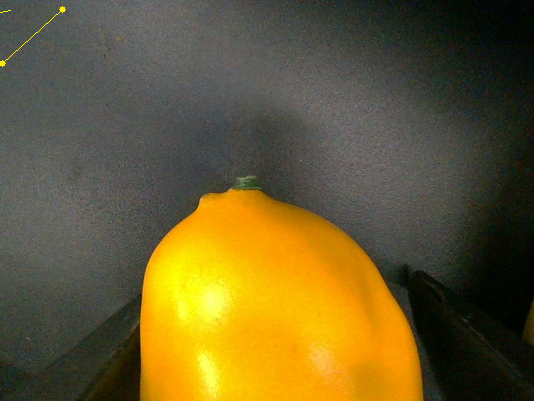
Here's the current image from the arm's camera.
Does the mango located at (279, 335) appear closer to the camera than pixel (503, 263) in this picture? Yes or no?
yes
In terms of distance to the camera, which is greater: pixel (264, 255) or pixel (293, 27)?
pixel (293, 27)
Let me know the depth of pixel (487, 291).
10.7 centimetres
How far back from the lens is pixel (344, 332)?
6.0 centimetres
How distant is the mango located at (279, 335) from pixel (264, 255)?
1.4 centimetres
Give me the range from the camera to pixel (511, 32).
9.5 centimetres
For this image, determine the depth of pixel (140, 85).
9.7 centimetres
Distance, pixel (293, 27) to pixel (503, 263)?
9.8 centimetres
